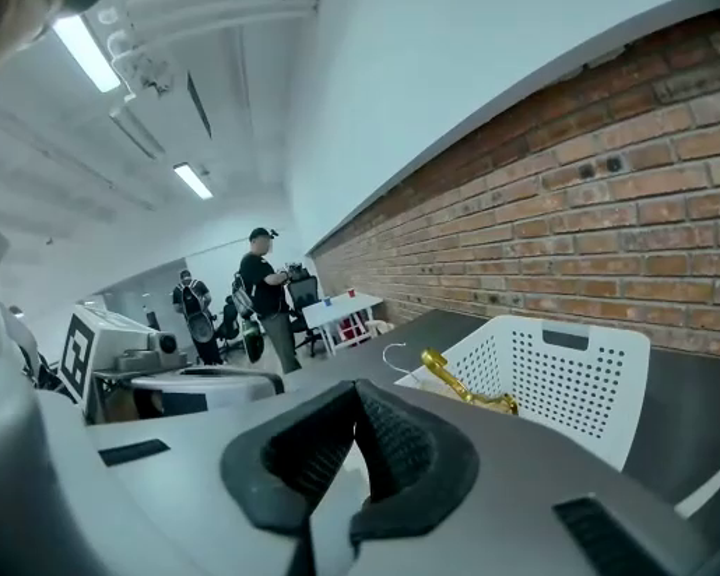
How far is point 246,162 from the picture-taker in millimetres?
2924

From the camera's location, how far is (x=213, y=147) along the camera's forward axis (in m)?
2.19

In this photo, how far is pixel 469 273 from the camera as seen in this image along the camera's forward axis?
0.81 meters

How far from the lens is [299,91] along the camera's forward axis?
4.707 ft

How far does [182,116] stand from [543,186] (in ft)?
8.33

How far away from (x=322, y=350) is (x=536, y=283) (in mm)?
2645

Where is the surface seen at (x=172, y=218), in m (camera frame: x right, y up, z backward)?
(-3.711, 1.322, -3.207)

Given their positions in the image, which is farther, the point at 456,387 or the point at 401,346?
the point at 401,346

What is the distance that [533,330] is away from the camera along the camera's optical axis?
302 mm

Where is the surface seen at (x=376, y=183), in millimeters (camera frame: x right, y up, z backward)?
(85, 515, -972)

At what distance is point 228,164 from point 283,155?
918 mm

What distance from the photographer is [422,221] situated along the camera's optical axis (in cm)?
96.6

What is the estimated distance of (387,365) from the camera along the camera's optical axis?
71.2cm

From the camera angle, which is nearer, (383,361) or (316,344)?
(383,361)

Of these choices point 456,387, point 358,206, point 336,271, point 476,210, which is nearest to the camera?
point 456,387

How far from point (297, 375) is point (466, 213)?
913mm

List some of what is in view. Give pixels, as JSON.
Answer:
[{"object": "basket", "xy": [572, 369]}]

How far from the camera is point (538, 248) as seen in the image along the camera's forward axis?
51.8 cm
